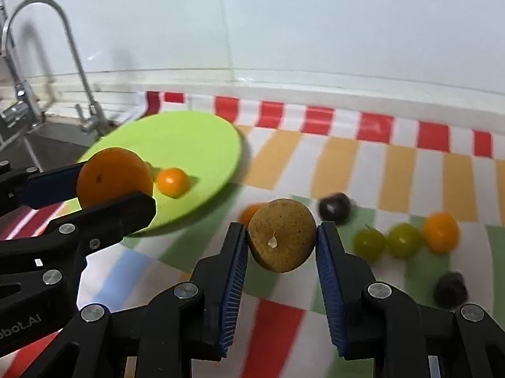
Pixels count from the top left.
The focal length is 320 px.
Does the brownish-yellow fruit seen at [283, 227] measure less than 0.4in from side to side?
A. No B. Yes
A
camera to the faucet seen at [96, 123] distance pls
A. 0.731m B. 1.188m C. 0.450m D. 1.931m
C
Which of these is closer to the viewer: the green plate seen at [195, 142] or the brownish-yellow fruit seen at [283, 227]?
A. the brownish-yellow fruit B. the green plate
A
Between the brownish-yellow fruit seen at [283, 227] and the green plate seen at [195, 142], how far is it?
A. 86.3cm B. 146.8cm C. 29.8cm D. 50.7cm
C
